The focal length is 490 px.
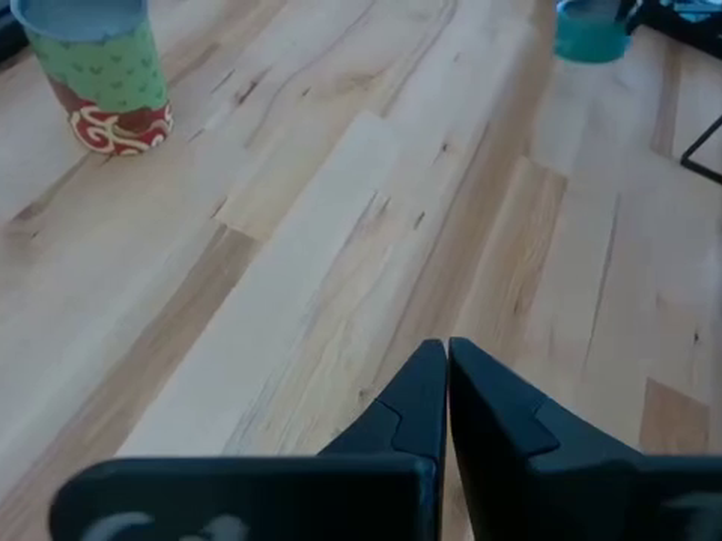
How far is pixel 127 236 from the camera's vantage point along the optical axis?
0.307 m

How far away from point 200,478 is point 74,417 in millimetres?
260

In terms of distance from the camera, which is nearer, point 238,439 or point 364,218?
point 238,439

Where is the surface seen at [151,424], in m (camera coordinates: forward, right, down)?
(0.256, -0.106, 0.079)

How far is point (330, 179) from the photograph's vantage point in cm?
35.2

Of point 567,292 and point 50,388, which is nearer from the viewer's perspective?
point 50,388

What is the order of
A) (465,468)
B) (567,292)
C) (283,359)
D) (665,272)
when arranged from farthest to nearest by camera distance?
(665,272) > (567,292) > (283,359) > (465,468)

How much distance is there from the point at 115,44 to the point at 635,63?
1.599 ft

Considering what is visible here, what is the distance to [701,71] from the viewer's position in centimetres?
51.0

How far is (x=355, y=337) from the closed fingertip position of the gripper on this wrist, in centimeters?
18.9

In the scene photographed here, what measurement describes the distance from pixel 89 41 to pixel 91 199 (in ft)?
0.309

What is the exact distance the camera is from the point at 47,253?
295 millimetres

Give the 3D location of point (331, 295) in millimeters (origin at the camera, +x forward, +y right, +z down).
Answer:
(306, -18, 15)

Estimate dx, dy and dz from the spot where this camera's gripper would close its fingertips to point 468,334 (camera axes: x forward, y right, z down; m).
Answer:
(0.198, 0.050, 0.021)

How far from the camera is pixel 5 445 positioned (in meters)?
0.243

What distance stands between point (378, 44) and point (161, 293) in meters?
0.293

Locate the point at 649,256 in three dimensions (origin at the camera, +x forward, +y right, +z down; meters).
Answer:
(0.362, 0.225, -0.011)

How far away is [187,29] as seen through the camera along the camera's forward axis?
0.410 meters

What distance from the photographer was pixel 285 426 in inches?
10.38

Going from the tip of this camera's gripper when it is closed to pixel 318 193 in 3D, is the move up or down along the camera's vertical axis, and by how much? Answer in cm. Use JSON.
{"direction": "up", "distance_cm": 7.4}

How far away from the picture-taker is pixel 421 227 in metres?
0.343

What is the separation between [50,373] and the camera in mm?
262

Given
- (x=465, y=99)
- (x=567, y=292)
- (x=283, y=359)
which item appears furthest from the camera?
(x=465, y=99)

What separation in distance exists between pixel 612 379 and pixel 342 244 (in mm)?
199

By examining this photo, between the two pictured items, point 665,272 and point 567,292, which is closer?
point 567,292

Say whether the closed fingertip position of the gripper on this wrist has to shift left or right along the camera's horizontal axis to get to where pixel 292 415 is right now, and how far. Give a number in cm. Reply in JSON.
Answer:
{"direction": "left", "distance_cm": 5.6}

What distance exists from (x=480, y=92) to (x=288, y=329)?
0.923 feet
